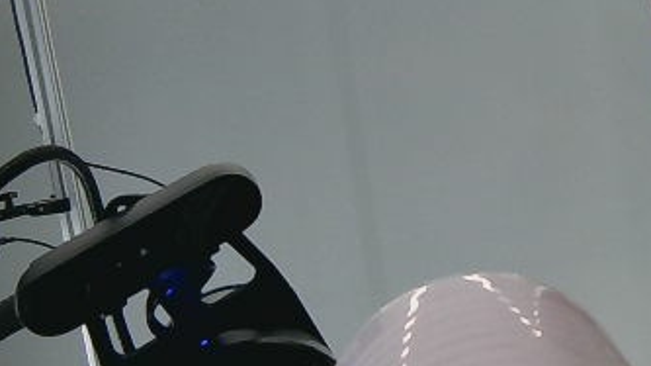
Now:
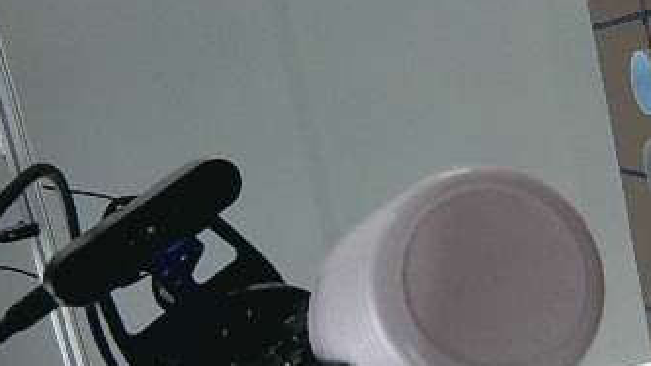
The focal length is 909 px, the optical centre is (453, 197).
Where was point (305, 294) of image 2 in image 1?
moved
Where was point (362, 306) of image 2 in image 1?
moved
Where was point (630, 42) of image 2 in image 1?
out of view
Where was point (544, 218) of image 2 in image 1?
moved
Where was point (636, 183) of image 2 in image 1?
out of view
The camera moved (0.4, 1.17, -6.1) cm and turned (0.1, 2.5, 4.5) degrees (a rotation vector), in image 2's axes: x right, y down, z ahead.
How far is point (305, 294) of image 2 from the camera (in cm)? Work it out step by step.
Match in image 1: it moved, so can't triangulate
Depth ≈ 37.7 cm
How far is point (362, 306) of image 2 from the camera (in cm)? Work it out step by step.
Match in image 1: it moved, so can't triangulate
Depth ≈ 32.3 cm
